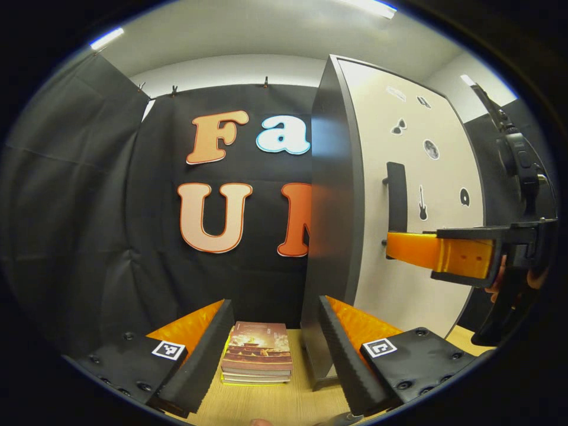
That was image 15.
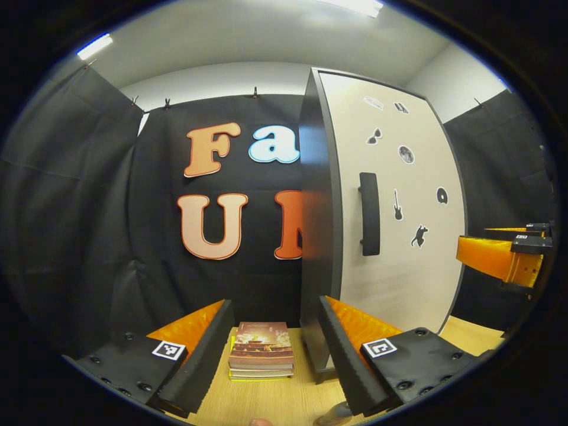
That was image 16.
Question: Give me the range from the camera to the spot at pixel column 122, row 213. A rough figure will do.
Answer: 651 mm

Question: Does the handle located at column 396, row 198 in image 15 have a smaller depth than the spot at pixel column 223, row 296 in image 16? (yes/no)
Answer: yes

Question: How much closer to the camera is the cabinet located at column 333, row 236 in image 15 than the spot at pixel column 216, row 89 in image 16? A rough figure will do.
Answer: 518 mm

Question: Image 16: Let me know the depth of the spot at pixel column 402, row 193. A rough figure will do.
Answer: 303 mm

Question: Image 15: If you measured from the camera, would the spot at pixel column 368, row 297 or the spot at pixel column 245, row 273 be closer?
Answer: the spot at pixel column 368, row 297

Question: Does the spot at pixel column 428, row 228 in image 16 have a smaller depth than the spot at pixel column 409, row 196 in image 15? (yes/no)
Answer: no

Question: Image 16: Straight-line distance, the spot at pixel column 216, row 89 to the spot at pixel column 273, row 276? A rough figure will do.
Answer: 1206 mm

